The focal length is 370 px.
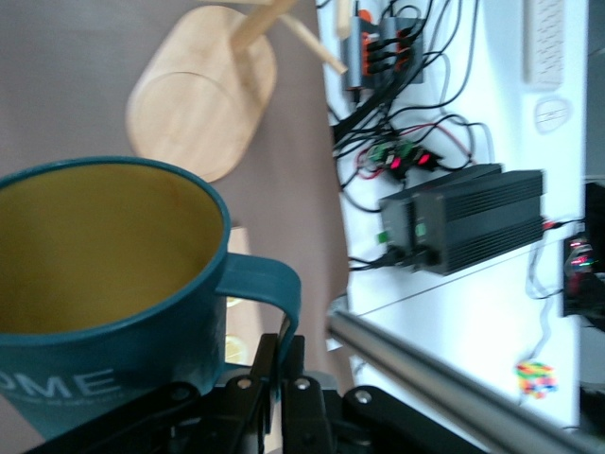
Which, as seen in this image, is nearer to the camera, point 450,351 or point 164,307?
point 164,307

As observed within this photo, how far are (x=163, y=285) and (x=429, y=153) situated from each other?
0.538 m

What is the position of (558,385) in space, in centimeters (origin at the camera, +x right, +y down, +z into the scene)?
(65.5, 40.0, 94.1)

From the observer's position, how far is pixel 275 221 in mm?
504

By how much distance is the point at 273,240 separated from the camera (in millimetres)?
506

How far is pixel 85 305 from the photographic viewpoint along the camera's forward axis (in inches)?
6.50

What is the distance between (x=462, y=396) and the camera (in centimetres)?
34.2

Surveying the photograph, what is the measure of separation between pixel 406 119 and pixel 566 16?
495mm

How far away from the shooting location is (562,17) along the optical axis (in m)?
0.741

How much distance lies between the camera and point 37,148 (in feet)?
1.212

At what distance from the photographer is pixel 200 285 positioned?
4.23 inches

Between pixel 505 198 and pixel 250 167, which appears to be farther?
pixel 505 198

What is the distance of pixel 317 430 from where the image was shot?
0.091 meters

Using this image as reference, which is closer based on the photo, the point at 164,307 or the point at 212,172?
the point at 164,307

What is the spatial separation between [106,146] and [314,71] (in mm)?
285

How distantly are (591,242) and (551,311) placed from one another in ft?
1.607

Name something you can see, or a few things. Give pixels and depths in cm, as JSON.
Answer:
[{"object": "cup", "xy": [112, 284], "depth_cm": 17.0}]

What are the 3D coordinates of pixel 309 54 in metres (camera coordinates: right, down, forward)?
(0.006, -0.242, 0.500)
